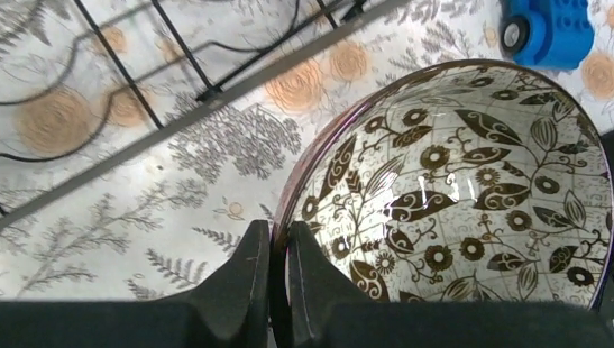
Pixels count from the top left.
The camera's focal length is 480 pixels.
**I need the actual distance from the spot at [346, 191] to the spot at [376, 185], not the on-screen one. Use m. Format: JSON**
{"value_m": 0.013}

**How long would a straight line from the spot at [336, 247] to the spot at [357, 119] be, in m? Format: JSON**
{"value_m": 0.064}

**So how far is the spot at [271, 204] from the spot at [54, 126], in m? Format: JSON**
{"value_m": 0.134}

